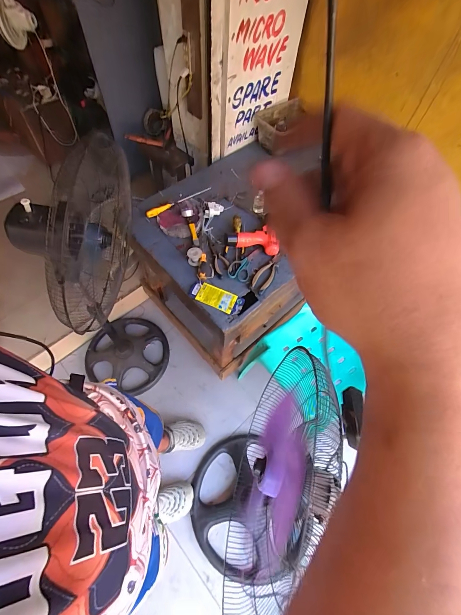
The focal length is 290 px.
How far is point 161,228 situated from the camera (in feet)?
3.552

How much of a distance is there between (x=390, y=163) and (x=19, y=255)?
7.616 feet

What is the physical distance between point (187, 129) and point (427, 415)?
1618 millimetres

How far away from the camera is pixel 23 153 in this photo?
207.8cm

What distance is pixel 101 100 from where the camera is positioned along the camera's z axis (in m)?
1.878

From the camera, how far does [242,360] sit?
1.353 meters

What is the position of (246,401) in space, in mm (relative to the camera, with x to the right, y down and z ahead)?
(70, 442, 1408)

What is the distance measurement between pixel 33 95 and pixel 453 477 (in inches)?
102.90

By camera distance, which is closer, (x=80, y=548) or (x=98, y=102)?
(x=80, y=548)

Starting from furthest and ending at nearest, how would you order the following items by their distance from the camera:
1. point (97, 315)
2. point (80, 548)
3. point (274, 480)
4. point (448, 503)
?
point (97, 315) → point (274, 480) → point (80, 548) → point (448, 503)

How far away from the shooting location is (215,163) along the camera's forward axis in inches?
49.92

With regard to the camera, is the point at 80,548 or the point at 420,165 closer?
the point at 420,165

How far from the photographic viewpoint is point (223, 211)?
1.141 meters

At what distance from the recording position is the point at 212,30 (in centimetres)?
97.2

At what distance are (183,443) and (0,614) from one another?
115.7cm

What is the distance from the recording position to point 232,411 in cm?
140.7

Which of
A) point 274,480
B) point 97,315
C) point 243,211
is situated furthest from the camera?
point 243,211

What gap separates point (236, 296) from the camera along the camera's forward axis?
958 millimetres

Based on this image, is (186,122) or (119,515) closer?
(119,515)

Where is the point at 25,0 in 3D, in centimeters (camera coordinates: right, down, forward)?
(-124.7, -186.9, 164.5)

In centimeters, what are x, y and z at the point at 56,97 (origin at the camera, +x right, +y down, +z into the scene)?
(-110.1, -132.5, 173.5)

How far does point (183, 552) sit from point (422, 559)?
1.394 metres

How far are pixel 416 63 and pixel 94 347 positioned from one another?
5.899ft
